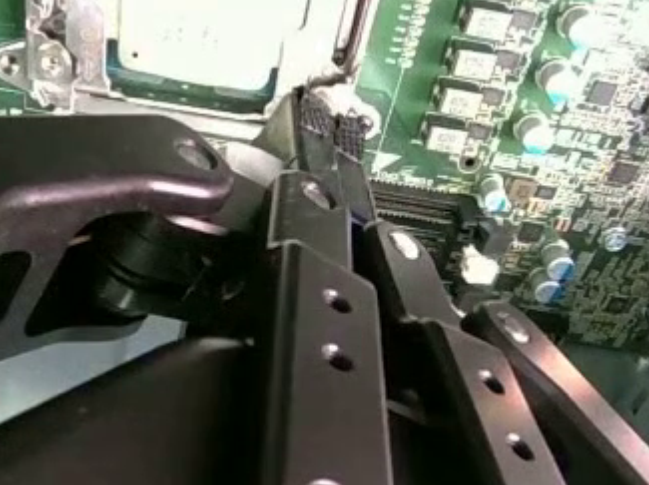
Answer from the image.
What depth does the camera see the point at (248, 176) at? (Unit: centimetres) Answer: 14.0 centimeters.
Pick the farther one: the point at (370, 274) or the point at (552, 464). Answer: The point at (370, 274).
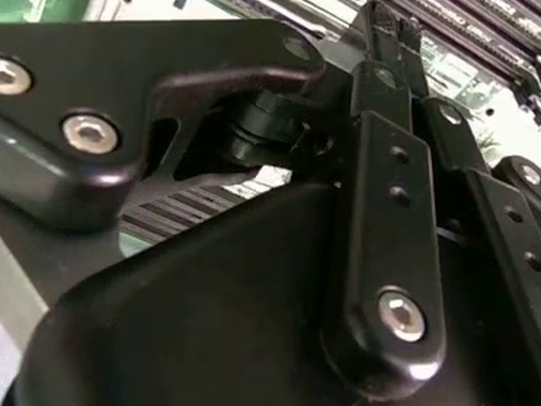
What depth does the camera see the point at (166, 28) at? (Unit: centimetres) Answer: 10.3 centimeters.
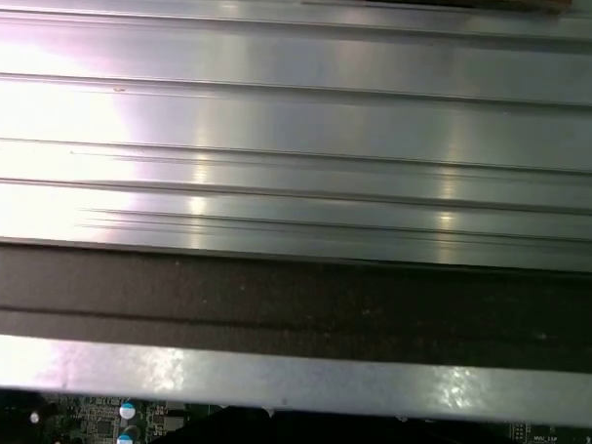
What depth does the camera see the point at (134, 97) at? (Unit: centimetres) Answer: 23.2 centimeters.
